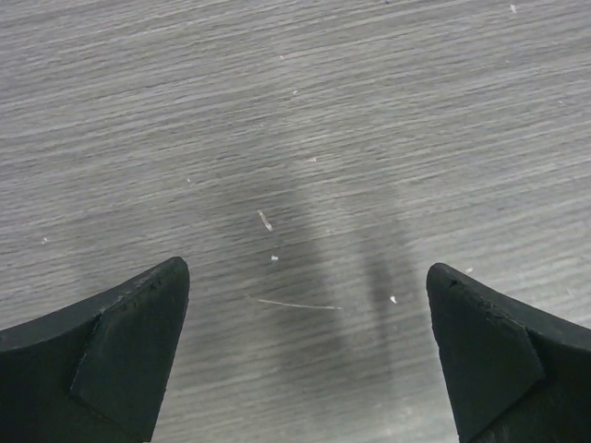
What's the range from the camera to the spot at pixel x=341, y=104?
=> 7.5 inches
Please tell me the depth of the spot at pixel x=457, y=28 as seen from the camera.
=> 7.6 inches
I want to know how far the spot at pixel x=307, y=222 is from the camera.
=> 7.1 inches
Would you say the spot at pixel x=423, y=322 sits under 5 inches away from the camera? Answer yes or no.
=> no
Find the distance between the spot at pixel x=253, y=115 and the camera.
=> 7.5 inches
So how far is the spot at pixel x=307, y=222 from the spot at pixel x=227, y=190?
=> 1.6 inches
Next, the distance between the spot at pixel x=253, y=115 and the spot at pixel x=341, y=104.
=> 1.7 inches
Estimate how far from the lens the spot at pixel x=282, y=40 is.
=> 7.7 inches
